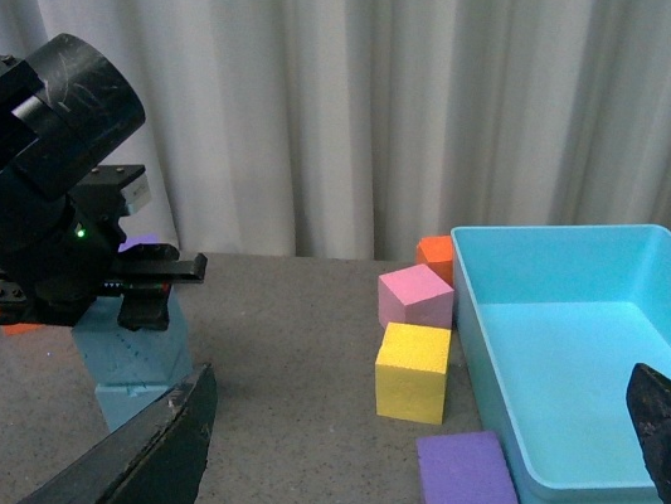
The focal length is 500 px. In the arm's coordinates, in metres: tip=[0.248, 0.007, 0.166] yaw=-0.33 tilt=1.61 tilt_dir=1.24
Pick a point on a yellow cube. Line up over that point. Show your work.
Yellow cube: pixel (413, 353)
Going straight down, the gripper lands: below the picture
Offset right in the picture ~ 0.022 m
Offset up in the picture ~ 0.265 m
Picture right, in the arm's axes = (cos(yaw), sin(yaw)) = (cos(-0.33), sin(-0.33)) = (0.946, -0.324)
Picture up, in the arm's axes = (-sin(yaw), cos(yaw)) = (0.324, 0.946)
Move = offset right * picture right + offset up * picture up = 0.022 * (0.946, -0.324) + 0.265 * (0.324, 0.946) = (0.107, 0.244) m
New position = tip + move = (0.248, 0.007) + (0.107, 0.244) = (0.355, 0.251) m
Length of the move = sqrt(0.107**2 + 0.244**2) = 0.266 m
Lined up before moving (within 0.02 m)? 0.266 >= 0.02, so no
